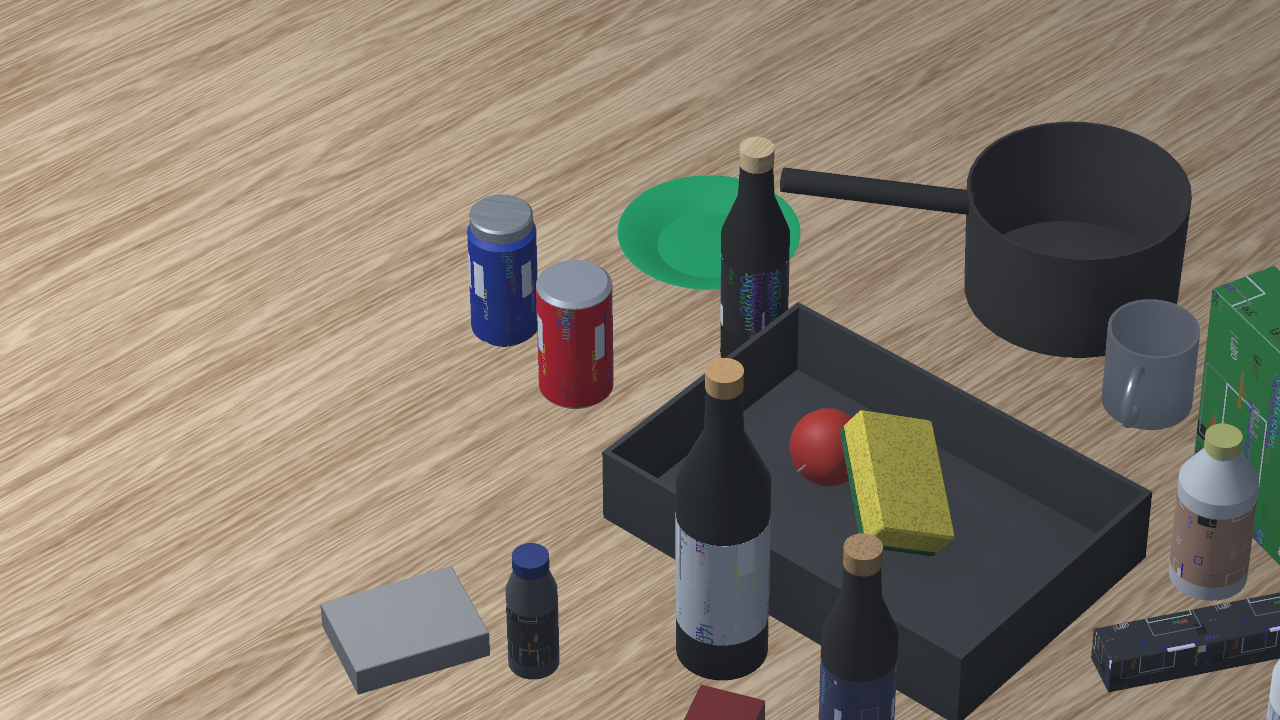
<question>Range to the plate at (685, 229), in meters? Tell me briefly.</question>
<answer>Somewhere near 3.76 m.</answer>
<question>Estimate the distance between the camera and point (685, 635). (Unit: meters) Tell me briefly.</question>
<answer>Looks like 3.30 m.</answer>
<question>How far is the bottle at (859, 641) from me, looking through this camera, in meters? Tell me briefly.</question>
<answer>About 3.13 m.</answer>
<question>How far is the mug at (1150, 364) from where the picture was taken, in meters? Tell me briefly.</question>
<answer>The mug at (1150, 364) sits about 3.50 m away.</answer>
<question>Give the depth of the box at (405, 630) relative to the camera. (Unit: meters) Tell me briefly.</question>
<answer>It's 3.32 m away.</answer>
<question>In this picture, how far from the camera is point (402, 705), in meters? Tell me briefly.</question>
<answer>The camera is 3.30 m from point (402, 705).</answer>
<question>Point (790, 378) is less than 5.7 m from camera, true? Answer yes or no.</question>
<answer>yes</answer>
<question>What is the distance between the mug at (1150, 364) and point (402, 705), measured point to point, in meters? Tell me briefly.</question>
<answer>Looks like 0.72 m.</answer>
